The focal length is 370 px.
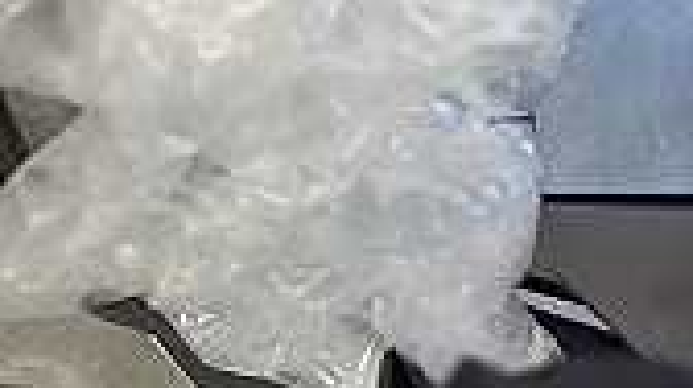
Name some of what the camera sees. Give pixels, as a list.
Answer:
- trash bag (270,175)

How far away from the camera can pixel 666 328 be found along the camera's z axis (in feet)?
0.706

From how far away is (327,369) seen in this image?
6.30 inches

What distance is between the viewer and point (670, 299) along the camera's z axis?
0.700ft
